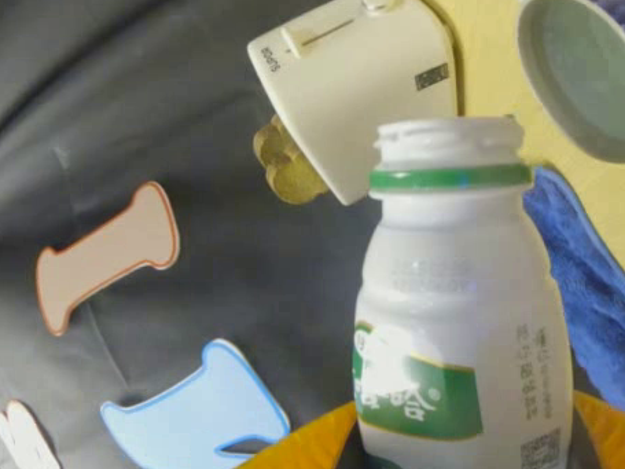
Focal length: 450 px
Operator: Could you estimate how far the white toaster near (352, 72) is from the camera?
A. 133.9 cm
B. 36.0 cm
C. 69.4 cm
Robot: B
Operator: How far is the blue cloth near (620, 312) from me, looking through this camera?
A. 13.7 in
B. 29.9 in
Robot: A
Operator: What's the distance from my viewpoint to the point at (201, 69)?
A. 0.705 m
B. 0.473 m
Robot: A
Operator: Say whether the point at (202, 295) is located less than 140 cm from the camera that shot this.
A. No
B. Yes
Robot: B
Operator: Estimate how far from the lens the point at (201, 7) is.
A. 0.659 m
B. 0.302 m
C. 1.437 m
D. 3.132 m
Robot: A
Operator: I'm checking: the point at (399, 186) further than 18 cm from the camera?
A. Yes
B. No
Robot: B
